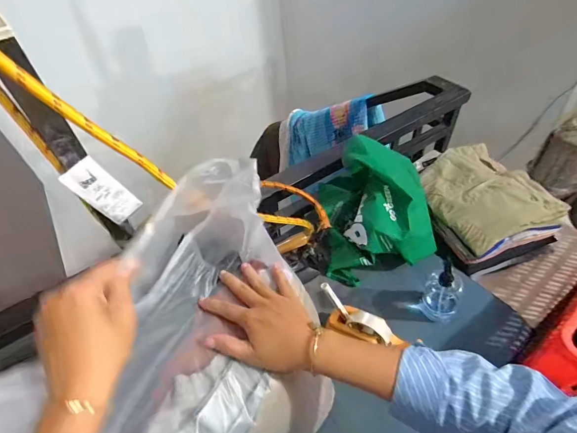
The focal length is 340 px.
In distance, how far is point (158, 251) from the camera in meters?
0.440

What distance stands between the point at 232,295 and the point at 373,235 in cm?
42.1

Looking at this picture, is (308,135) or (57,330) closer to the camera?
(57,330)

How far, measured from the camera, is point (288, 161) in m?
2.289

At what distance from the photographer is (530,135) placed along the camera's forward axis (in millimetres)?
1885

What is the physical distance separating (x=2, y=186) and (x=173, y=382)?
3.186 feet

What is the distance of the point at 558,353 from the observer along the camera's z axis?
1.965 ft

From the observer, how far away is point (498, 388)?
1.036ft

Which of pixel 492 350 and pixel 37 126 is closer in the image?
pixel 37 126

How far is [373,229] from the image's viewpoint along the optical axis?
767mm

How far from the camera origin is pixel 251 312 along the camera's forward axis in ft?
1.304

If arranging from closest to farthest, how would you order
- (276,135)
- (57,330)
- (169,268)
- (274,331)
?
(57,330), (274,331), (169,268), (276,135)

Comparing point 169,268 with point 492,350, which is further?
point 492,350

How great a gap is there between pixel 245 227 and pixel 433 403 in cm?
27.5

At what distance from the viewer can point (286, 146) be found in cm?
222.6

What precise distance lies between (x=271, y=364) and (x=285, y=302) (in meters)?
0.072

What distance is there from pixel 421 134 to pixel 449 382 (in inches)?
46.90

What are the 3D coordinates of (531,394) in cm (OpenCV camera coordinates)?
(22.2, 16.3, 30.8)

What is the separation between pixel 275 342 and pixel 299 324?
0.113 feet

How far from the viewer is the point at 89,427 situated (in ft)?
0.781

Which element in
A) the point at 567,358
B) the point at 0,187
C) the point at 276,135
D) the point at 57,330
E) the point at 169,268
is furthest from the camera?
the point at 276,135

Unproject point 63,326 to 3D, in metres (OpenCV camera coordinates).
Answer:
(-0.168, 0.082, 0.251)

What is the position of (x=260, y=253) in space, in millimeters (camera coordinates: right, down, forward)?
(-38, 50, 461)
